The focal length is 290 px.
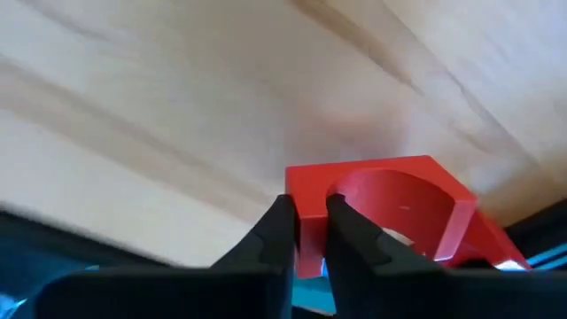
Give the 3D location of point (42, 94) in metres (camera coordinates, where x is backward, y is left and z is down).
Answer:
(-0.109, 0.092, -0.024)

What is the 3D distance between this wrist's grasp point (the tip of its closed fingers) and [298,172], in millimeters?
14

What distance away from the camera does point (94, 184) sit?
0.140 m

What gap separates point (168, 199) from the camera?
147 millimetres

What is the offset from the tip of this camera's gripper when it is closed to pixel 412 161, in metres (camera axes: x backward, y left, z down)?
(-0.005, -0.041, -0.017)

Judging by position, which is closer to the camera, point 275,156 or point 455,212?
point 455,212

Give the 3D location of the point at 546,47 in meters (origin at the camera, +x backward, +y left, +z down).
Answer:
(-0.097, -0.090, -0.037)

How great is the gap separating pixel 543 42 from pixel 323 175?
0.087 meters

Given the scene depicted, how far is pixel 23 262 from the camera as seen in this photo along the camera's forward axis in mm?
167

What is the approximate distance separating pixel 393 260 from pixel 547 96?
0.103 metres

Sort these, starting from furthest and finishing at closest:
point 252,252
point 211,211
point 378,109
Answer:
point 211,211, point 378,109, point 252,252

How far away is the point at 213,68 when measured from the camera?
0.102m

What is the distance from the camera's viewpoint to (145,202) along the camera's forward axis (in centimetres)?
14.9

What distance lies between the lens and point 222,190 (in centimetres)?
14.3

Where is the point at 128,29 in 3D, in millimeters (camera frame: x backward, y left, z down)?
(-94, 51, -42)

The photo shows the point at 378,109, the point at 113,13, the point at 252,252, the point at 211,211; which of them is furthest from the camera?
the point at 211,211

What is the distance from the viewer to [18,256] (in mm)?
164

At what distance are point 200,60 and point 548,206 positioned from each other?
18.6cm

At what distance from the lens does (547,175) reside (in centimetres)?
13.6

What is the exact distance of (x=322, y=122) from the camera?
0.117 m

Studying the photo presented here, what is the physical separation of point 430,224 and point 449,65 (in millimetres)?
58

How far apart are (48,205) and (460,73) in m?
0.201

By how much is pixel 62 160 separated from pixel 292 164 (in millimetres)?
105

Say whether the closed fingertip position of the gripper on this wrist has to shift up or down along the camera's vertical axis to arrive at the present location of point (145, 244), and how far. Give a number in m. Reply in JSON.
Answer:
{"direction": "down", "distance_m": 0.034}

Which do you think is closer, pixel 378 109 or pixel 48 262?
pixel 378 109

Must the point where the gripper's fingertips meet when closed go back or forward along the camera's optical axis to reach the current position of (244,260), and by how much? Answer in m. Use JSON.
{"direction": "back", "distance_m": 0.051}

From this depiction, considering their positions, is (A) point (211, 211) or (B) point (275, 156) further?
(A) point (211, 211)
